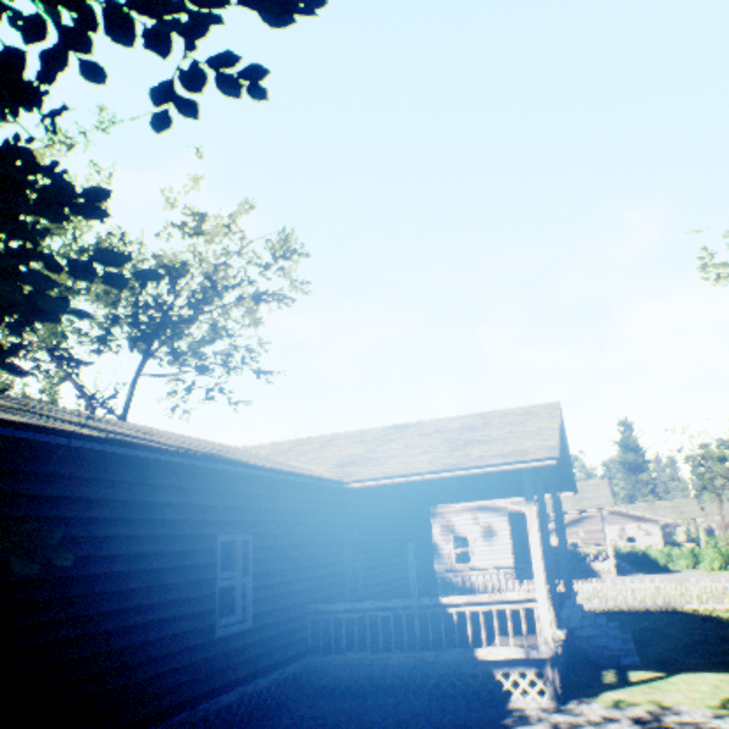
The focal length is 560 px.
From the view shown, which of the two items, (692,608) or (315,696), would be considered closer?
(315,696)

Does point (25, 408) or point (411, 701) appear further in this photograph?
point (411, 701)

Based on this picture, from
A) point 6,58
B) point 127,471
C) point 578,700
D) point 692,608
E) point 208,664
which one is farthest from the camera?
point 692,608

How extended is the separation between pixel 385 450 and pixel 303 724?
20.3ft

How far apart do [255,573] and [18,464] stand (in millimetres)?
4913

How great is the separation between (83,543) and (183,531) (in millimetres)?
1799

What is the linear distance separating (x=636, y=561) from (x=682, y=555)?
3688 millimetres

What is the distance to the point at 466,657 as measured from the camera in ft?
33.2

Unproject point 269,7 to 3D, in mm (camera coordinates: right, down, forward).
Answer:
(-256, -1002, 1687)

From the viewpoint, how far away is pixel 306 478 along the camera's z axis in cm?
1019

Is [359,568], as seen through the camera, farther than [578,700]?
Yes

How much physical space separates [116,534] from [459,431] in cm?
872

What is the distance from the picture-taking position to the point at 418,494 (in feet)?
52.7

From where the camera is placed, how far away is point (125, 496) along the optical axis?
8.03m

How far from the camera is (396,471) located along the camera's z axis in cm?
1140

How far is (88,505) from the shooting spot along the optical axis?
747cm

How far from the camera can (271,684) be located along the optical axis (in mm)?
10375

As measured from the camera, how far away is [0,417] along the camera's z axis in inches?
206

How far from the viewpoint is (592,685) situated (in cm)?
1037

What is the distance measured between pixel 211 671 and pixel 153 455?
423cm

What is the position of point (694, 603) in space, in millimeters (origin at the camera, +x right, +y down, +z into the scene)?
(13058, 9499, 20377)

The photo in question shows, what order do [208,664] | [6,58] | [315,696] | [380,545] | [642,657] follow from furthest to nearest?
1. [380,545]
2. [642,657]
3. [315,696]
4. [208,664]
5. [6,58]

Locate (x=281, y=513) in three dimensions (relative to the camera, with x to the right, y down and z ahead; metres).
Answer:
(-1.62, 3.09, 11.57)
